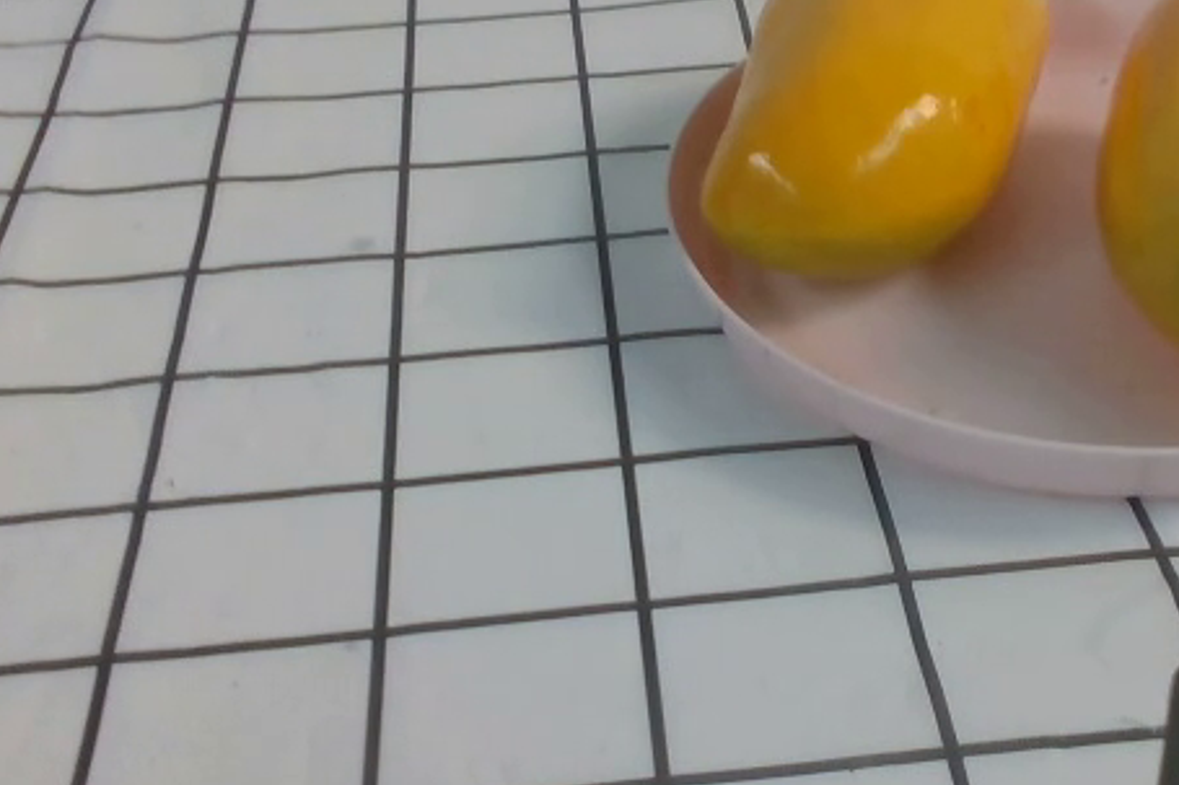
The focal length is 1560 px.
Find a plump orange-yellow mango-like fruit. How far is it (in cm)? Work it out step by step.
Location: (895, 60)
Opposite edges: (751, 50), (1013, 141)
Size in the image = sqrt((1013 - 751)^2 + (141 - 50)^2) = 277 px
Physical size ≈ 6.0 cm
Depth = focal length * physical size / size in the image = 1560 * 6.0 / 277 = 33.8 cm
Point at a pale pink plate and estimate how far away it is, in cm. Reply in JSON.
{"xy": [998, 361], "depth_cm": 33.1}
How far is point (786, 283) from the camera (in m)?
0.350
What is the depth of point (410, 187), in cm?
39.5
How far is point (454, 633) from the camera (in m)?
0.285
